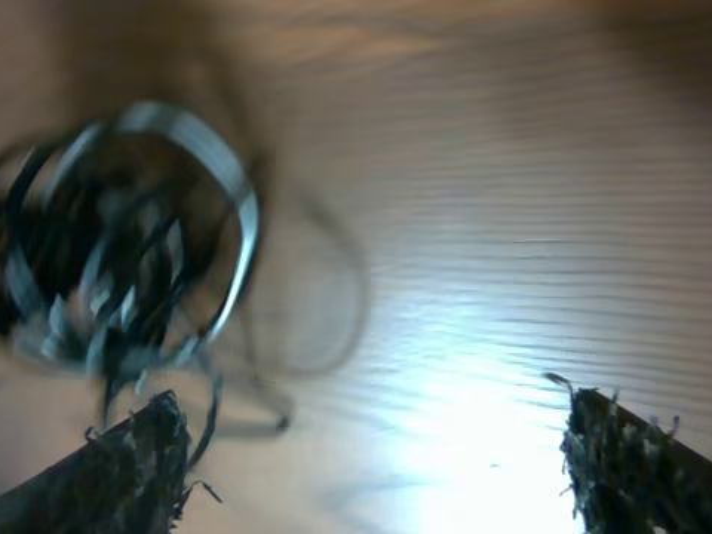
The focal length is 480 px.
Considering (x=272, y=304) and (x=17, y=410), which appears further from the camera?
(x=17, y=410)

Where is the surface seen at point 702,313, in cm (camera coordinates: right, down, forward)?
(12.4, 1.7, 16.8)

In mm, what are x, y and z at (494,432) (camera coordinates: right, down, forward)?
(62, 73, 212)

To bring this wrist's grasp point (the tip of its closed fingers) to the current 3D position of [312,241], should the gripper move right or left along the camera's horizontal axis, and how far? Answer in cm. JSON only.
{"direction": "left", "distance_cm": 2.2}

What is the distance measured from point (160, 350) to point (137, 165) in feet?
0.347

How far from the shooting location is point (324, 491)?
0.854 ft

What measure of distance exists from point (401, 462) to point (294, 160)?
0.153 m

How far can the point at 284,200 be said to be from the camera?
228 millimetres

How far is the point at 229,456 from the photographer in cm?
28.4

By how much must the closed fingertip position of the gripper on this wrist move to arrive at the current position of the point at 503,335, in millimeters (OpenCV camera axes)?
(60, -6, 105)

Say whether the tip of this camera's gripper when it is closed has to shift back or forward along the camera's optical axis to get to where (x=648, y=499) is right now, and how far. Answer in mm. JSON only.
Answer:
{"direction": "back", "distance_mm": 26}

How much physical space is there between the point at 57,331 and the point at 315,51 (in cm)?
15.5

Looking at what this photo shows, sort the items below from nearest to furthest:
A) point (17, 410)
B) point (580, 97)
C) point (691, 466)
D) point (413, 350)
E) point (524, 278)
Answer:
point (691, 466), point (580, 97), point (524, 278), point (413, 350), point (17, 410)

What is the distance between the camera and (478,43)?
0.178m

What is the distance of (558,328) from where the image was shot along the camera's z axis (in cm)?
19.0

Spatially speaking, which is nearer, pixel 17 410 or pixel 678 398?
pixel 678 398

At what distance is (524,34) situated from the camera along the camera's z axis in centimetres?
17.1

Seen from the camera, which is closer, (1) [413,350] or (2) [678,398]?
(2) [678,398]

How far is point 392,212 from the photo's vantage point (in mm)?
208

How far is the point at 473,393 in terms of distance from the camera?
0.693 ft

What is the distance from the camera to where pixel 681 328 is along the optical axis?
17.2 centimetres

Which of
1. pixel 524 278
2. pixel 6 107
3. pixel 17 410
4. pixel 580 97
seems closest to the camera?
pixel 580 97

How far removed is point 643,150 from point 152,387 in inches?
11.26

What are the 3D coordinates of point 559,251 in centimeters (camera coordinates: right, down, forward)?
(7.9, -0.6, 18.3)

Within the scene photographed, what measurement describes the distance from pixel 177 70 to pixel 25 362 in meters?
0.248

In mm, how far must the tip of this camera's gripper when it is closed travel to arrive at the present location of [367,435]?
153

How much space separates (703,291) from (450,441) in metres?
0.121
